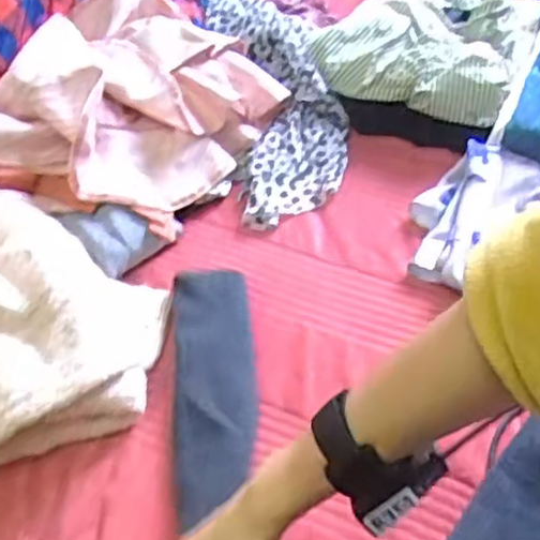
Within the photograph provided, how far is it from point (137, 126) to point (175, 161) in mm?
74

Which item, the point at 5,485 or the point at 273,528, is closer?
the point at 273,528

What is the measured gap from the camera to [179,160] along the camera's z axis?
0.859 metres

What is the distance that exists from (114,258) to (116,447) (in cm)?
20.1

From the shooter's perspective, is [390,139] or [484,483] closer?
[484,483]

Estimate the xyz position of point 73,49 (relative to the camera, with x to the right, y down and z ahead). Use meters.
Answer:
(-0.237, -0.265, 0.902)

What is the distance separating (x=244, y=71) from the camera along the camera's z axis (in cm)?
93.4

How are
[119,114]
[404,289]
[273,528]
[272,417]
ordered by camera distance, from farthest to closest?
[119,114] > [404,289] > [272,417] > [273,528]

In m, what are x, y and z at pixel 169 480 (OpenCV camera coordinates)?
(-0.086, 0.180, 0.686)

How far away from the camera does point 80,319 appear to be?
27.44 inches

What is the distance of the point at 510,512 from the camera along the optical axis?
61.4 centimetres

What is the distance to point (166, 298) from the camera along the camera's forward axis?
2.592 ft

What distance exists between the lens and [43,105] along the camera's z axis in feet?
2.760

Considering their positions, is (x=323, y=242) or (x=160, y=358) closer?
(x=160, y=358)

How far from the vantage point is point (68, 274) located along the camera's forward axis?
0.724 m

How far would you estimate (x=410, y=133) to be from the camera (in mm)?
932

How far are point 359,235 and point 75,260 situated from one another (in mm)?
309

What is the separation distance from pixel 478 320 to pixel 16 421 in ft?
1.346

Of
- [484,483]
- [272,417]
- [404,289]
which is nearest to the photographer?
[484,483]

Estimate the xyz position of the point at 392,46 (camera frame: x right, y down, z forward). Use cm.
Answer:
(15.7, -28.5, 94.0)

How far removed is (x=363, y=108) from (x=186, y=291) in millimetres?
344

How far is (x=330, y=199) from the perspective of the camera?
35.21 inches

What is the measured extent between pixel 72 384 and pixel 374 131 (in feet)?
1.620
